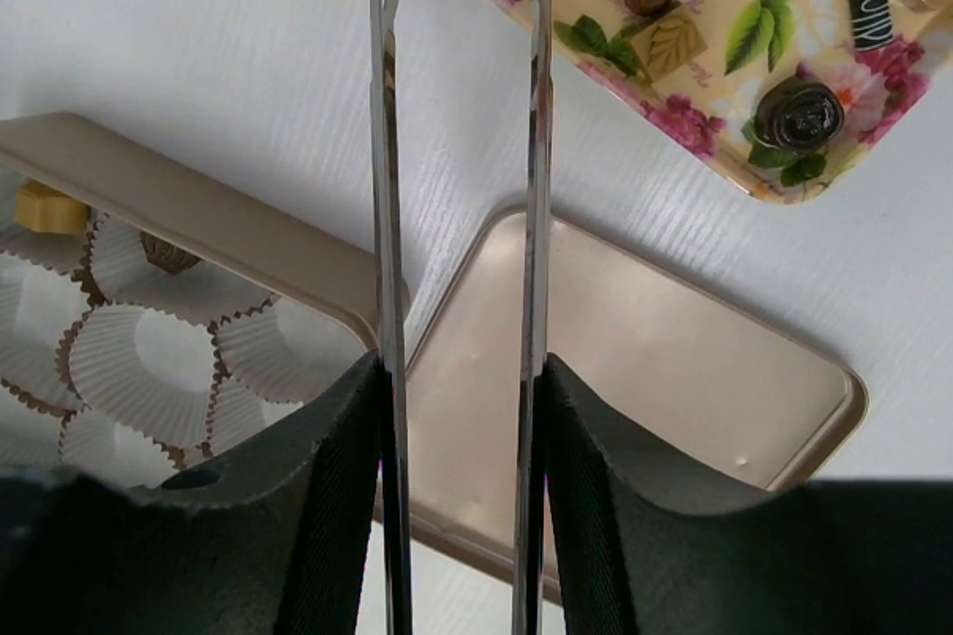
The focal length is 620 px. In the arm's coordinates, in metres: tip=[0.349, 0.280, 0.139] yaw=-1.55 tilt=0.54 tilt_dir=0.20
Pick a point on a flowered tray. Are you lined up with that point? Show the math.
Flowered tray: at (756, 59)
Going straight down, the gripper lands at: (497, 233)
Error right in the picture ≈ 0.093 m
Error up in the picture ≈ 0.070 m
Picture right, in the arm's axes = (cos(yaw), sin(yaw)) = (cos(-1.55), sin(-1.55)) = (0.021, -1.000)
Picture up, in the arm's axes = (-sin(yaw), cos(yaw)) = (1.000, 0.021)
Move = error right · picture right + error up · picture up = 0.093 · (0.021, -1.000) + 0.070 · (1.000, 0.021) = (0.072, -0.092) m
New position = tip + move = (0.349, 0.280) + (0.072, -0.092) = (0.421, 0.188) m
Distance to move = √(0.072² + (-0.092)²) = 0.117 m
Lined up (within 0.02 m)? 0.117 ≥ 0.02, so no
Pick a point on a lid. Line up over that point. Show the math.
Lid: at (645, 367)
Going straight down, the gripper lands at: (497, 233)
Error right in the picture ≈ 0.068 m
Error up in the picture ≈ -0.060 m
Picture right, in the arm's axes = (cos(yaw), sin(yaw)) = (cos(-1.55), sin(-1.55)) = (0.021, -1.000)
Picture up, in the arm's axes = (-sin(yaw), cos(yaw)) = (1.000, 0.021)
Move = error right · picture right + error up · picture up = 0.068 · (0.021, -1.000) + (-0.060) · (1.000, 0.021) = (-0.059, -0.069) m
New position = tip + move = (0.349, 0.280) + (-0.059, -0.069) = (0.290, 0.211) m
Distance to move = √((-0.059)² + (-0.069)²) = 0.091 m
Lined up already (within 0.02 m)? 0.091 ≥ 0.02, so no
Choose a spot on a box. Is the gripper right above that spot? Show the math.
Box: at (203, 217)
Going straight down, the gripper lands at: (497, 233)
Error right in the picture ≈ -0.110 m
Error up in the picture ≈ 0.012 m
Picture right, in the arm's axes = (cos(yaw), sin(yaw)) = (cos(-1.55), sin(-1.55)) = (0.021, -1.000)
Picture up, in the arm's axes = (-sin(yaw), cos(yaw)) = (1.000, 0.021)
Move = error right · picture right + error up · picture up = -0.110 · (0.021, -1.000) + 0.012 · (1.000, 0.021) = (0.010, 0.110) m
New position = tip + move = (0.349, 0.280) + (0.010, 0.110) = (0.359, 0.390) m
Distance to move = √(0.010² + 0.110²) = 0.110 m
Lined up (within 0.02 m)? 0.110 ≥ 0.02, so no
